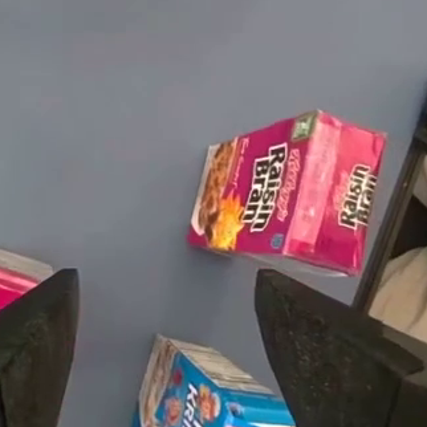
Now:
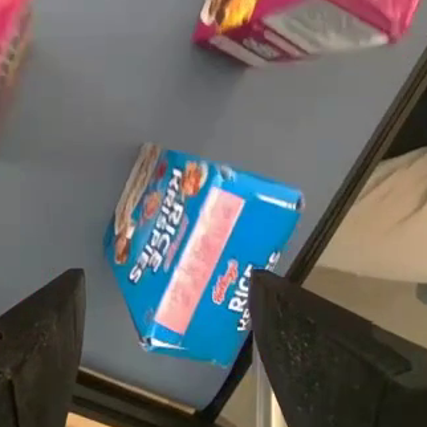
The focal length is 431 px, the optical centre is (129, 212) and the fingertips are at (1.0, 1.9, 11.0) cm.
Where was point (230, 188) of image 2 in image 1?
out of view
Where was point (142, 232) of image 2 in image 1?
out of view
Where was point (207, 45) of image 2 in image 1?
[200, 248]
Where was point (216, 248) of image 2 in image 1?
out of view
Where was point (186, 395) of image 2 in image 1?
out of view
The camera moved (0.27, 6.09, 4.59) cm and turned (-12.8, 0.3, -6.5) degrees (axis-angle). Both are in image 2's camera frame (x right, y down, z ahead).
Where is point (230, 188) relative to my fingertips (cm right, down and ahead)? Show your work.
Match in image 1: out of view, so can't triangulate
Estimated depth ≈ 15.4 cm
Right of the camera = (x − centre x) × depth ÷ focal length = (230 − 129) × 15.4 ÷ 431 = 3.6 cm
Down from the camera = (y − centre y) × depth ÷ focal length = (188 − 212) × 15.4 ÷ 431 = -0.9 cm
Offset = (right, down, depth) − fingertips = (3.6, -0.9, 15.4) − (1.0, 1.9, 11.0) = (2.6, -2.8, 4.4) cm
Between the fingers? no
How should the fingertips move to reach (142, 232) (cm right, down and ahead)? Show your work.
Match in image 1: out of view, so can't triangulate
Estimated depth ≈ 20.8 cm
Right of the camera = (x − centre x) × depth ÷ focal length = (142 − 129) × 20.8 ÷ 431 = 0.6 cm
Down from the camera = (y − centre y) × depth ÷ focal length = (232 − 212) × 20.8 ÷ 431 = 1.0 cm
Offset = (right, down, depth) − fingertips = (0.6, 1.0, 20.8) − (1.0, 1.9, 11.0) = (-0.4, -0.9, 9.8) cm
Between the fingers? no
